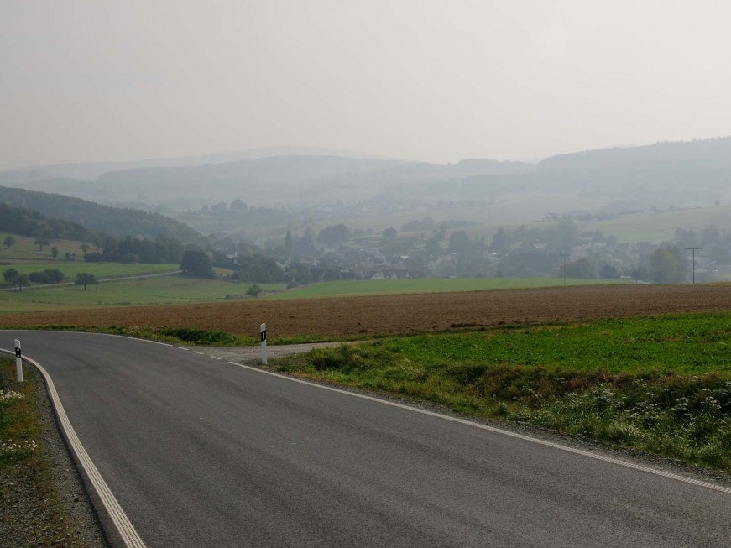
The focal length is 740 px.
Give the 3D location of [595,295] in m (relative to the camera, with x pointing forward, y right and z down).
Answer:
(64.20, 20.01, 1.91)

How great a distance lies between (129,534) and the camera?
278 inches

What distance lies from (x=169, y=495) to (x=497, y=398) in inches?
330

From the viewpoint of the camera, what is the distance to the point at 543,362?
17.5 m

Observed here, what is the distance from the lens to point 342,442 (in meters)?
10.3

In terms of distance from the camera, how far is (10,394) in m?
17.7

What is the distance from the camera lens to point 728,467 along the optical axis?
872cm

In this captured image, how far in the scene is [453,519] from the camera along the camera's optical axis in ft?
22.5

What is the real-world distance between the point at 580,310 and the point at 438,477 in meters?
38.5

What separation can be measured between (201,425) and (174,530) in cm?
503

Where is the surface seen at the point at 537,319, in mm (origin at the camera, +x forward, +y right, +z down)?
(39536, 9220, 2434)

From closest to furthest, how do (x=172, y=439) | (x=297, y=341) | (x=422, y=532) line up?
(x=422, y=532)
(x=172, y=439)
(x=297, y=341)

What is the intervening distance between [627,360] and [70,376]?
587 inches

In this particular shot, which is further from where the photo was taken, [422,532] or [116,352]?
[116,352]

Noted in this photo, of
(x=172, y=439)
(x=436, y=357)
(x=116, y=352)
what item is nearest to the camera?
(x=172, y=439)

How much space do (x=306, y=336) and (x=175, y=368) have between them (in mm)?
13721

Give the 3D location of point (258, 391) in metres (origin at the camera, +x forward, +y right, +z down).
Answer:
(15.60, -2.27, 2.49)

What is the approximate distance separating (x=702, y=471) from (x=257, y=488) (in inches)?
198

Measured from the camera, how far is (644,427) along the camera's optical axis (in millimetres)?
11307

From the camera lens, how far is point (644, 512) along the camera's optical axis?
678 cm

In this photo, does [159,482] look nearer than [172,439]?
Yes

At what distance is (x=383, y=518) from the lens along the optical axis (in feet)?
23.0

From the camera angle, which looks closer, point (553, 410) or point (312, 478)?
point (312, 478)
